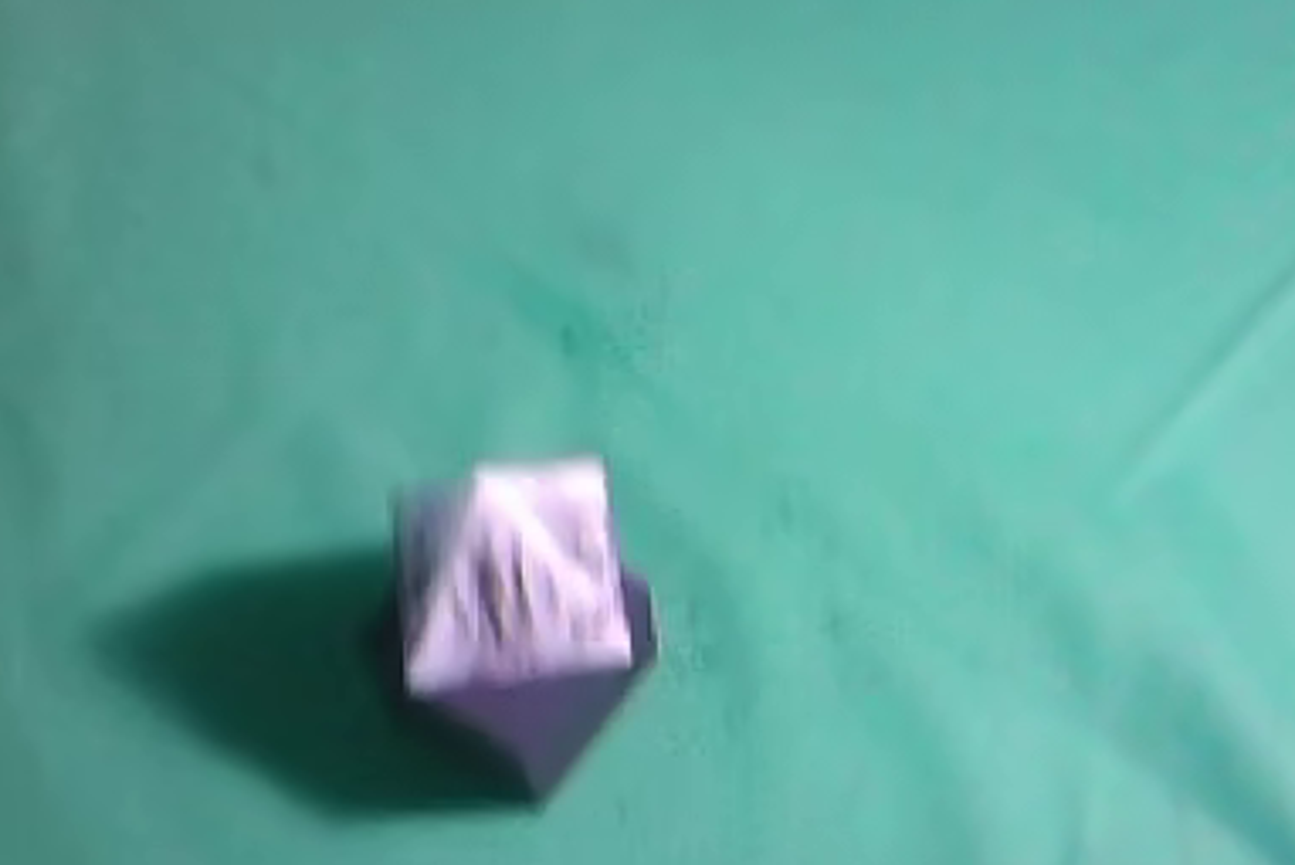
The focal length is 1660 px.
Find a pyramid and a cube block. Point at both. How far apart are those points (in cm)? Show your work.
Pyramid: at (520, 581), depth ≈ 43.3 cm
Cube block: at (547, 720), depth ≈ 45.5 cm
Offset across the image ≈ 3.8 cm
Depth offset = 45.5 - 43.3 = 2.2 cm
Distance = √(offset across the image² + depth offset²) = √(3.8² + 2.2²) = 4.4 cm
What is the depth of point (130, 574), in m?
0.508
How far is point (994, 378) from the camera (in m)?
0.558
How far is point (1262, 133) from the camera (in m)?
0.604
